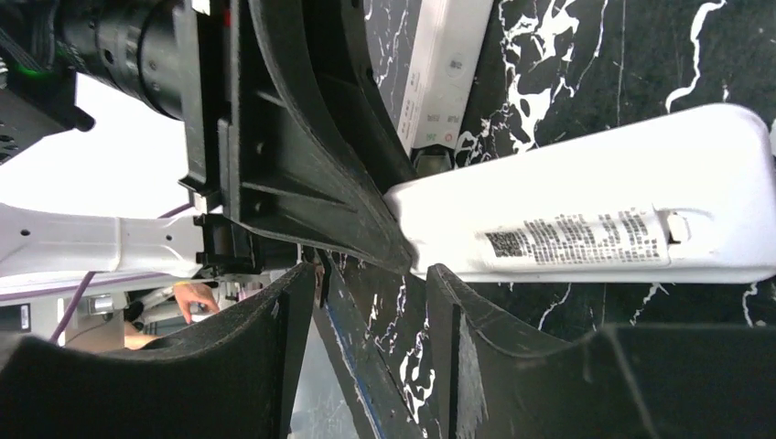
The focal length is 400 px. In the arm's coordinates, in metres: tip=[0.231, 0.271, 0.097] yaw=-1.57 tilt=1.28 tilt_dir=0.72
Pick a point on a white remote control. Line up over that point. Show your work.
White remote control: at (446, 73)
Spot straight below the gripper: (534, 255)
Offset right in the picture ≈ -0.040 m
Offset up in the picture ≈ 0.091 m
Picture right, in the arm's axes = (cos(yaw), sin(yaw)) = (cos(-1.57), sin(-1.57)) = (0.001, -1.000)
Picture up, in the arm's axes = (-sin(yaw), cos(yaw)) = (1.000, 0.001)
Move = offset right * picture right + offset up * picture up = -0.040 * (0.001, -1.000) + 0.091 * (1.000, 0.001) = (0.091, 0.040) m
Target = tip + move = (0.231, 0.271) + (0.091, 0.040) = (0.322, 0.311) m
Length of the move = sqrt(0.091^2 + 0.040^2) = 0.099 m
Already lined up (within 0.02 m)? 0.099 >= 0.02, so no
